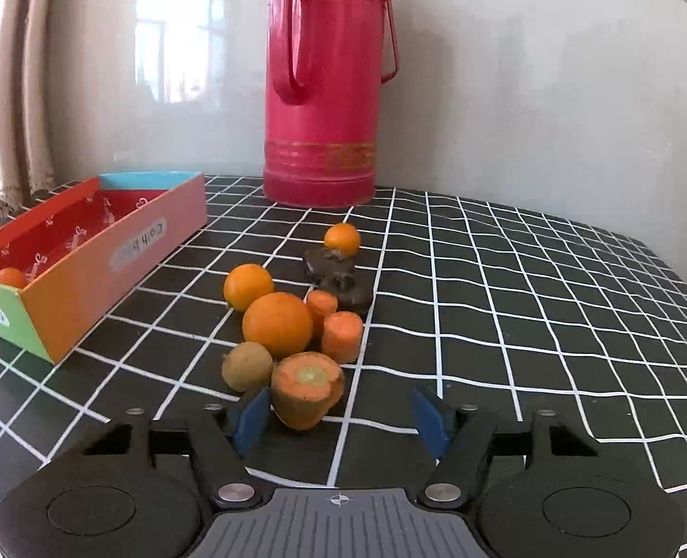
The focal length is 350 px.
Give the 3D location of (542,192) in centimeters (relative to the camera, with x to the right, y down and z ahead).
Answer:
(32.2, -14.6, 49.5)

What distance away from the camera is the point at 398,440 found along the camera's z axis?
0.507 ft

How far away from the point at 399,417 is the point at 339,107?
337 mm

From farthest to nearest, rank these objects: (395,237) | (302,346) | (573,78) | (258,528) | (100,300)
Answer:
(573,78) → (395,237) → (100,300) → (302,346) → (258,528)

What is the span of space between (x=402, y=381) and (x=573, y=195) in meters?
0.499

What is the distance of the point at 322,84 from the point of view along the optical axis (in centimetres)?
35.0

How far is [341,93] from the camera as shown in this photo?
0.361 m

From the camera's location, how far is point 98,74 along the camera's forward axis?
50.5 cm

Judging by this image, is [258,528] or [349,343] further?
[349,343]

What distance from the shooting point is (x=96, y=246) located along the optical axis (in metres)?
0.202

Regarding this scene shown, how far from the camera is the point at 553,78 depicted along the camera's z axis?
1.334 ft

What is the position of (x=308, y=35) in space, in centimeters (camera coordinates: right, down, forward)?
(-3.6, -26.3, 31.3)

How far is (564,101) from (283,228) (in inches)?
18.53

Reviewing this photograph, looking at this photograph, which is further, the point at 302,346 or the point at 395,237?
the point at 395,237

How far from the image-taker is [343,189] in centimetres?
41.8

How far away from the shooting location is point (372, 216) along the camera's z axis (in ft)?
1.332

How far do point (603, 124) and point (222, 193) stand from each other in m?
0.607
